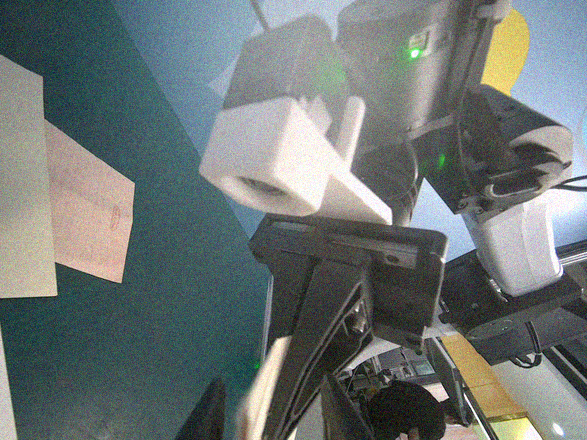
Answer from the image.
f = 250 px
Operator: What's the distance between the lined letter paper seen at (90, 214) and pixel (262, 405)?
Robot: I'd say 0.256 metres.
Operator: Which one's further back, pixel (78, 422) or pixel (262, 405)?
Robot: The farther one is pixel (78, 422).
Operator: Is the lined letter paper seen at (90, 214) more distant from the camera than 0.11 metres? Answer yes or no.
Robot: Yes.
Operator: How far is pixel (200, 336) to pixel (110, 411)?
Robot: They're about 0.142 metres apart.
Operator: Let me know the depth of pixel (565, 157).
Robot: Around 0.176 metres.
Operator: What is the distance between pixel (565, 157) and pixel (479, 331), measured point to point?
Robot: About 0.223 metres.
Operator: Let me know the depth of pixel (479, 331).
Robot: 0.314 metres or so.
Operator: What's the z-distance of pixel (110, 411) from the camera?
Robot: Roughly 0.189 metres from the viewpoint.
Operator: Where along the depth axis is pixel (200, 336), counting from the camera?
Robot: That's 0.329 metres.
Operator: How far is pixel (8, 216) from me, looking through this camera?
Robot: Maybe 0.174 metres.
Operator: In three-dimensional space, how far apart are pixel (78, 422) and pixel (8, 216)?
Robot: Best guess: 0.159 metres.
